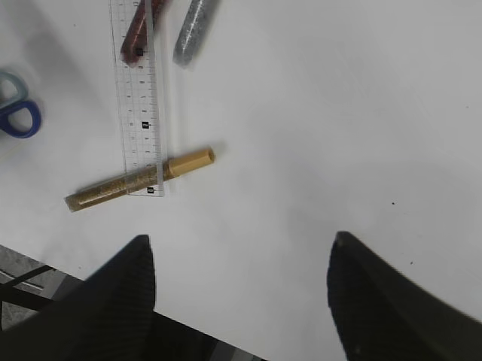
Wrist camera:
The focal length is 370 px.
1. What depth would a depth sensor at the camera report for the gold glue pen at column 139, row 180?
Along the camera's viewing axis, the gold glue pen at column 139, row 180 is 28.1 centimetres out.
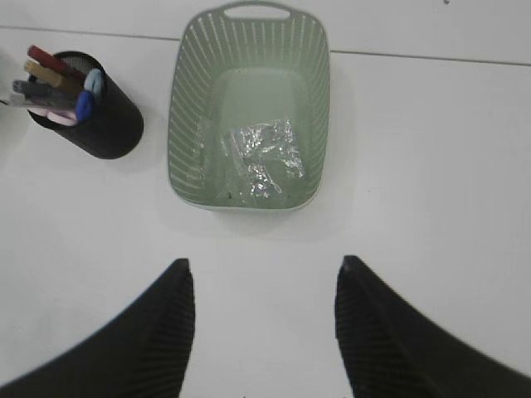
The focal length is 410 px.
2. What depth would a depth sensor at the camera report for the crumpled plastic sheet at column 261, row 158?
Along the camera's viewing axis, the crumpled plastic sheet at column 261, row 158 is 46.4 centimetres out.
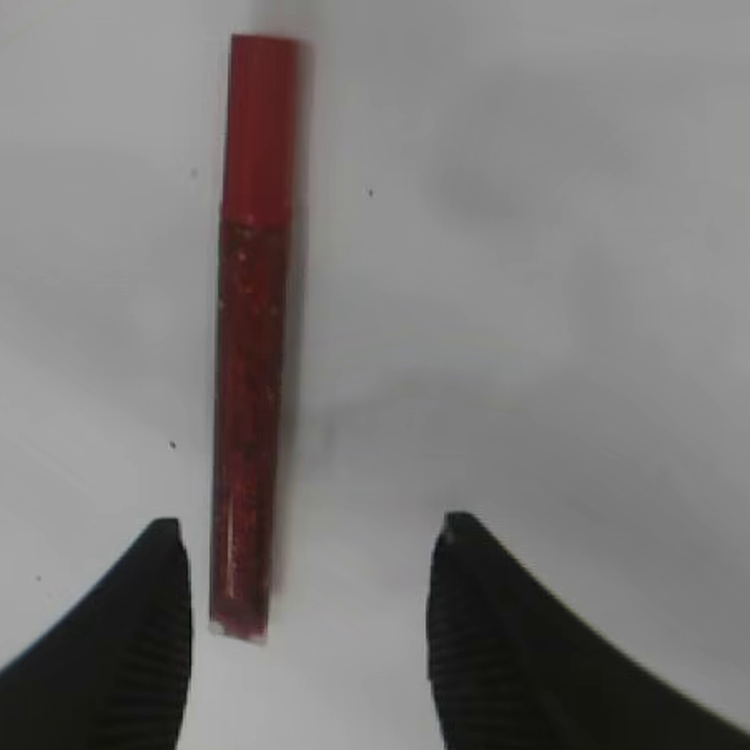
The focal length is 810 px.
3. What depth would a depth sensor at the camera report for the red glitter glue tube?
Along the camera's viewing axis, the red glitter glue tube is 16.2 centimetres out.
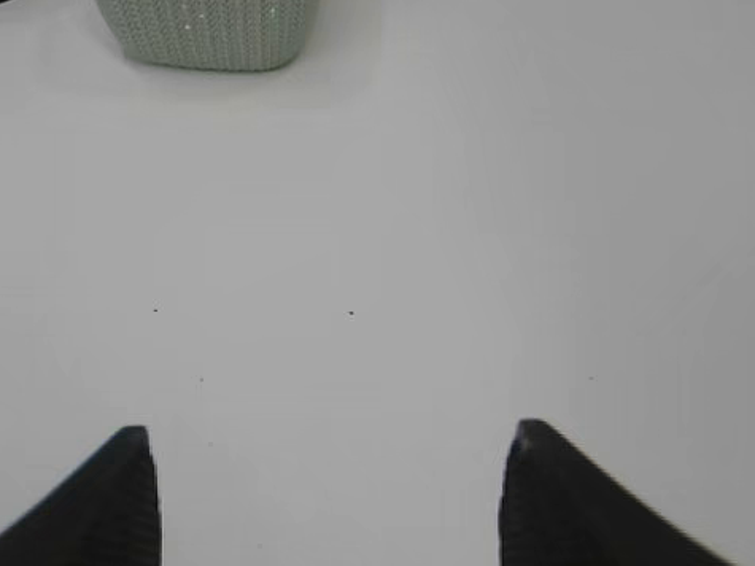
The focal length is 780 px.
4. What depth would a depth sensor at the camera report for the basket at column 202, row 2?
Along the camera's viewing axis, the basket is 46.3 centimetres out.
